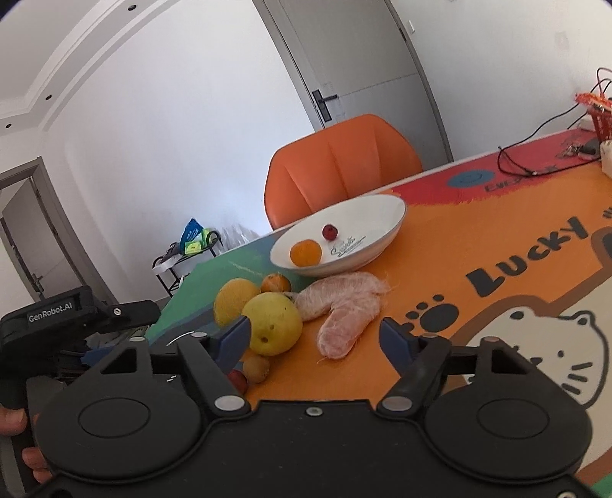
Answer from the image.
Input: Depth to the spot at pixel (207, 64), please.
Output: 1.60 m.
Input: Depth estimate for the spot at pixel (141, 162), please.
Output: 1.92 m.
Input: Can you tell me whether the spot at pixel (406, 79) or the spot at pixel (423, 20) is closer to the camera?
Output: The spot at pixel (423, 20).
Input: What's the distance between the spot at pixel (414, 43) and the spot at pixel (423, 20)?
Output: 0.32 m.
